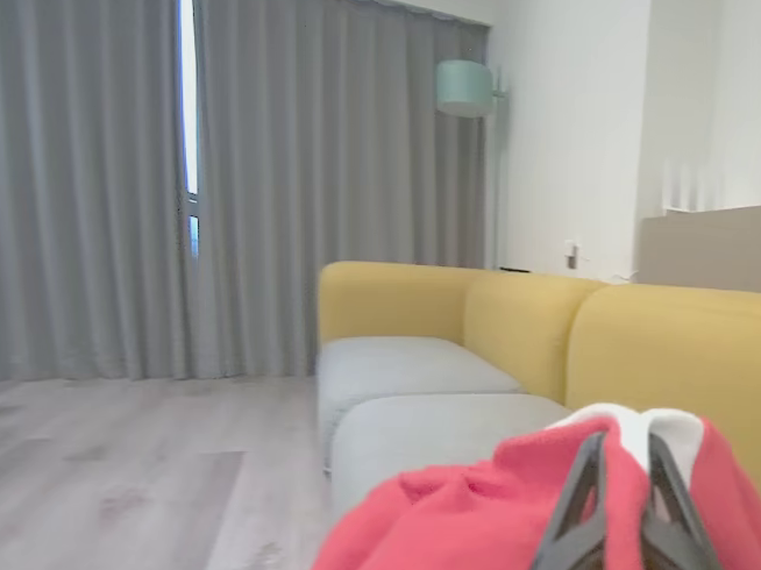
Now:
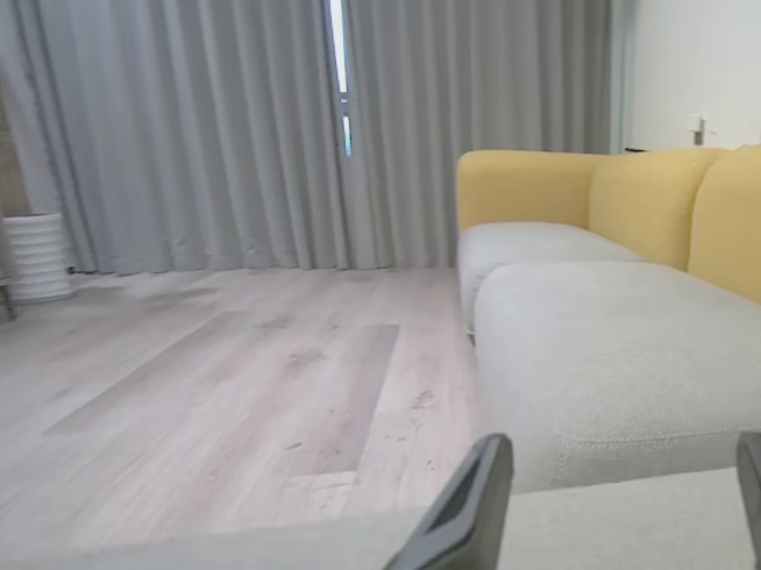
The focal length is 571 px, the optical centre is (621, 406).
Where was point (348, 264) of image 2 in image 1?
[187, 373]
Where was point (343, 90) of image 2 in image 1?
[193, 190]
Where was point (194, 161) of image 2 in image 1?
[5, 259]
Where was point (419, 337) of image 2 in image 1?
[266, 469]
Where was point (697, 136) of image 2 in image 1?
[570, 261]
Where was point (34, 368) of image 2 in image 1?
out of view
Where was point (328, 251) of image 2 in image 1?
[164, 359]
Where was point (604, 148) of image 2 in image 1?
[478, 259]
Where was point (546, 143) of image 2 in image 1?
[418, 250]
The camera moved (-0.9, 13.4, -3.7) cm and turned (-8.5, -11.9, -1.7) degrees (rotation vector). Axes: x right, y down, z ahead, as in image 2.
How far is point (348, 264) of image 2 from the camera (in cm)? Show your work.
Same point in image 1: (187, 373)
Lens distortion: too large to triangulate
Depth by eye ~ 324.3 cm
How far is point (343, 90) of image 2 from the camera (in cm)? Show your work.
Same point in image 1: (193, 190)
Lens distortion: too large to triangulate
Depth by eye ~ 295.2 cm
